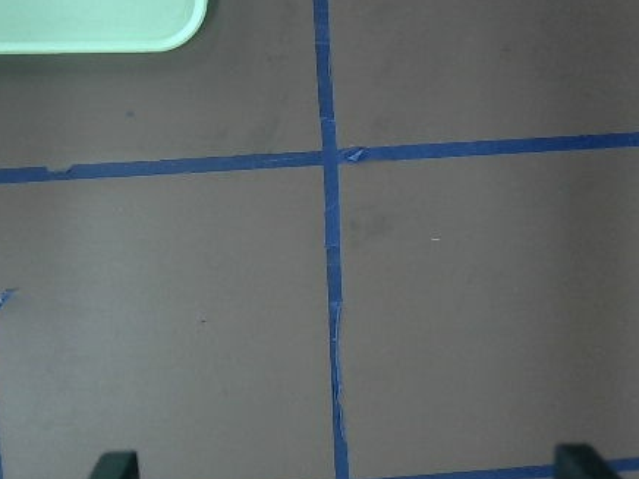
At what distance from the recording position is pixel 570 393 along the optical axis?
51.0 centimetres

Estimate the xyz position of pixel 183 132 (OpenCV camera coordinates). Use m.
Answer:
(-0.091, -0.072, 0.452)

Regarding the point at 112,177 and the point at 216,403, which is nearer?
the point at 112,177

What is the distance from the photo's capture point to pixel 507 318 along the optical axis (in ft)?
1.625

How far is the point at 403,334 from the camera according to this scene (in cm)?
49.0

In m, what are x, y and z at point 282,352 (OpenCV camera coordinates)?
(-0.027, 0.080, 0.483)

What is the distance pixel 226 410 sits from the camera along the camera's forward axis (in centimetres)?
48.5

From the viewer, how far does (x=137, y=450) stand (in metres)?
0.483

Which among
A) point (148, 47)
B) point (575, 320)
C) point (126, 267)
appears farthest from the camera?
point (575, 320)

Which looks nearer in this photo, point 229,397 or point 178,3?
point 178,3

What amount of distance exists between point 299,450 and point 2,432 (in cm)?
21.0

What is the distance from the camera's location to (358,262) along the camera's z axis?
0.478 meters

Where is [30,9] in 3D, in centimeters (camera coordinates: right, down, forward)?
(-18.7, -14.9, 42.9)

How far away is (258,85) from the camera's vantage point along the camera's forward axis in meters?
0.452

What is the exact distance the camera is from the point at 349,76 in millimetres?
458

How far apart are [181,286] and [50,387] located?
116 mm

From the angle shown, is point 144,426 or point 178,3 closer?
point 178,3

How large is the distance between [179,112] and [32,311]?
17.0 centimetres

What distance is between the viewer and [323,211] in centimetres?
47.0

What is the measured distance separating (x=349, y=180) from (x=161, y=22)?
163 millimetres

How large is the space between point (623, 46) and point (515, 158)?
106mm

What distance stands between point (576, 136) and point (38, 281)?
1.260 ft

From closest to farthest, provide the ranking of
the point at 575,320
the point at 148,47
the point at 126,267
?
the point at 148,47
the point at 126,267
the point at 575,320
